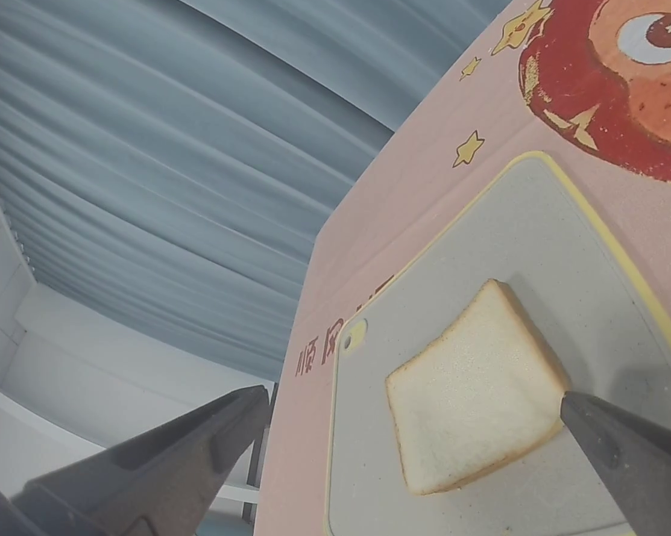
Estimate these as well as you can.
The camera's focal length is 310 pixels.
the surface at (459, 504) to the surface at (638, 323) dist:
10.9 cm.
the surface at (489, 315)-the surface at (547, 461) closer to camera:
The surface at (547, 461).
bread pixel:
(471, 387)
